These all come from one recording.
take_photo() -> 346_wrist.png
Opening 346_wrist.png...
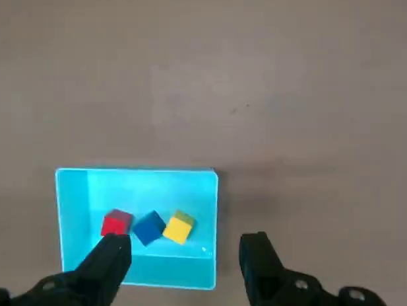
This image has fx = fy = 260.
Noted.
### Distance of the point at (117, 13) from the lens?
Around 0.544 m.

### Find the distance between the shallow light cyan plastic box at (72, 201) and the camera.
Close to 0.547 m.

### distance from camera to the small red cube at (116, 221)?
Estimated at 0.552 m.

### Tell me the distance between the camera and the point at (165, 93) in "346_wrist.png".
Roughly 0.558 m.

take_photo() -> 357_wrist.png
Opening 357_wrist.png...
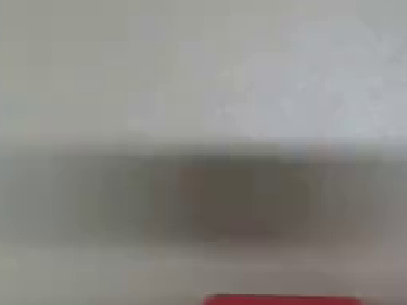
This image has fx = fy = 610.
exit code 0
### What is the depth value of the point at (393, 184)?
0.177 m, roughly.

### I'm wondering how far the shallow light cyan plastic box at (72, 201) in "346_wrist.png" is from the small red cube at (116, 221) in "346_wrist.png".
About 0.104 m, straight-line.

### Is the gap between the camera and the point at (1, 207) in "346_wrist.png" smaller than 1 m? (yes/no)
Yes

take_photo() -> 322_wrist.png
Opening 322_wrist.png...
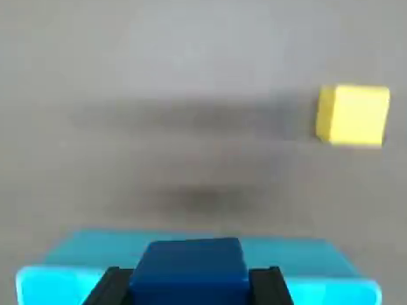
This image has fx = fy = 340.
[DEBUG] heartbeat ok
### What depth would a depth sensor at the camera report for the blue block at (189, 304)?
Maybe 0.120 m.

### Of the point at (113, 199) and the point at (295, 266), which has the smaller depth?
Pretty sure it's the point at (295, 266).

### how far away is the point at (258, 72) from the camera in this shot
It's roughly 0.342 m from the lens.

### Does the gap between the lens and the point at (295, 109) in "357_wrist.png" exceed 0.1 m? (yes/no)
Yes

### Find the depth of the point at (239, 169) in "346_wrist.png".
Looks like 0.566 m.

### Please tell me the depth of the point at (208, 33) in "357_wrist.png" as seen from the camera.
That's 0.187 m.

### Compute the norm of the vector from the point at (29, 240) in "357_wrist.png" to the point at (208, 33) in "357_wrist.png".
Best guess: 0.083 m.

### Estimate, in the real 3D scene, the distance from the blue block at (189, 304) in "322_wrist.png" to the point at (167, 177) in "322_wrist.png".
They're about 0.252 m apart.

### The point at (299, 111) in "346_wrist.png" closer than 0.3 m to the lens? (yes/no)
No

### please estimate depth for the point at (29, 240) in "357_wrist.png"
It's 0.196 m away.

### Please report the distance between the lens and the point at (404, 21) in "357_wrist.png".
The depth is 0.177 m.

